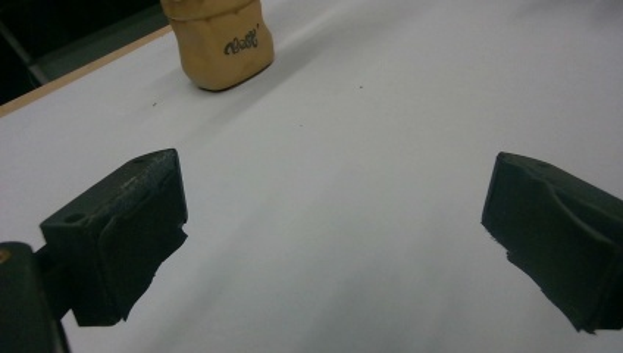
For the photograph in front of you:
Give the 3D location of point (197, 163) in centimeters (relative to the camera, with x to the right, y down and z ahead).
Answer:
(-7.5, -0.8, 21.3)

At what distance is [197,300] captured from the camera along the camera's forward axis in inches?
5.65

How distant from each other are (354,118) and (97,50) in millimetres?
1702

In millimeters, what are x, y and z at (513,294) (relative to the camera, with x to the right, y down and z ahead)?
(80, 47, 124)

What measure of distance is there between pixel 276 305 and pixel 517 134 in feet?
0.54

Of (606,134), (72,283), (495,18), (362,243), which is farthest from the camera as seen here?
(495,18)

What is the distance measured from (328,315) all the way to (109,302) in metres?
0.09

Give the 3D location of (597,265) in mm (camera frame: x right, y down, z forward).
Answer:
(52, 16, 58)

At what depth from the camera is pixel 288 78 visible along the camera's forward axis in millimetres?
274

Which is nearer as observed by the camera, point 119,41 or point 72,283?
point 72,283

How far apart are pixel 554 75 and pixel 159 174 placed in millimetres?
259

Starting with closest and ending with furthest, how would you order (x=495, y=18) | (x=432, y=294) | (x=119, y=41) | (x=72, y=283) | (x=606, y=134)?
(x=72, y=283) → (x=432, y=294) → (x=606, y=134) → (x=495, y=18) → (x=119, y=41)

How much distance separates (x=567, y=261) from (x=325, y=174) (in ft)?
0.43

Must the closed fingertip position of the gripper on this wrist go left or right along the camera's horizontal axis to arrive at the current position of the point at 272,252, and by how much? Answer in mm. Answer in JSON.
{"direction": "left", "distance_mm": 29}

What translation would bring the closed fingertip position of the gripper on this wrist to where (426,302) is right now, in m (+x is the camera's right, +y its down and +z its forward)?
(0.036, 0.044, 0.014)

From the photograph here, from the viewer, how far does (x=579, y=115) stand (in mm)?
188

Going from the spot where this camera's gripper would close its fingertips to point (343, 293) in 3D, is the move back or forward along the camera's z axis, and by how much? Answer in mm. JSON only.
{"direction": "forward", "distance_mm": 22}

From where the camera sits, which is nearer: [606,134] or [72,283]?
[72,283]

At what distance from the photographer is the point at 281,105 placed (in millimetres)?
246

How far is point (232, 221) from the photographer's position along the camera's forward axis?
0.568 feet

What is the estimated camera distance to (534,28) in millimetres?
270

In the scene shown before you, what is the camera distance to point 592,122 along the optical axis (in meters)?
0.18

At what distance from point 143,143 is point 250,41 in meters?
0.12

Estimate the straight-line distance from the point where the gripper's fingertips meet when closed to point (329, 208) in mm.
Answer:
57

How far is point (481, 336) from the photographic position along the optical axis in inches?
4.54

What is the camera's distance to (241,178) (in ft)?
0.64

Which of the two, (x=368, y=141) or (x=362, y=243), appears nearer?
(x=362, y=243)
